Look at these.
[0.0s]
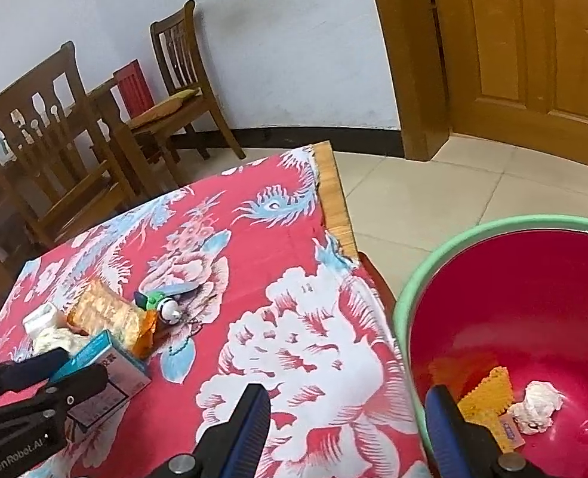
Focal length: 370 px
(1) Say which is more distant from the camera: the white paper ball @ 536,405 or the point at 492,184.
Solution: The point at 492,184
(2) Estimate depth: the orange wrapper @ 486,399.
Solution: Approximately 0.346 meters
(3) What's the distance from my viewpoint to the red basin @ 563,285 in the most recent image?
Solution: Approximately 0.275 meters
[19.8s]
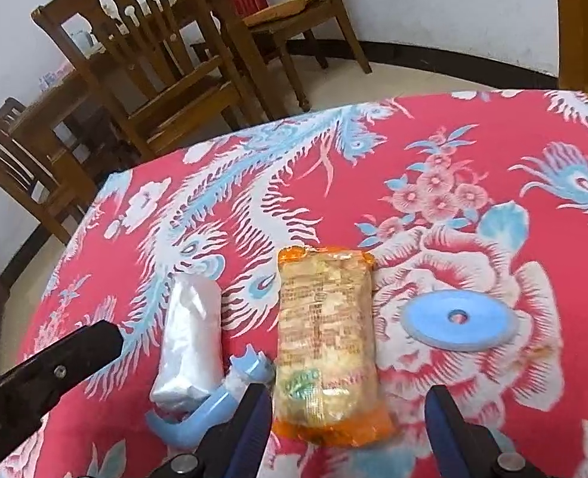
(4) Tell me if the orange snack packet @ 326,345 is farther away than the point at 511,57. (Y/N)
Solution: N
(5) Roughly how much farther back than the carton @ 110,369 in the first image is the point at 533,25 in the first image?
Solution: Approximately 0.715 meters
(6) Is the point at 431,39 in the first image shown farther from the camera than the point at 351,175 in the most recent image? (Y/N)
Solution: Y
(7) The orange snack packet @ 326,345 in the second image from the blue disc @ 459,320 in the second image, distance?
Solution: Approximately 0.061 meters
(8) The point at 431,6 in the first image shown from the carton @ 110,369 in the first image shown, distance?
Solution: Approximately 1.506 meters
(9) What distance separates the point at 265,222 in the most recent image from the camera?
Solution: Approximately 0.247 meters
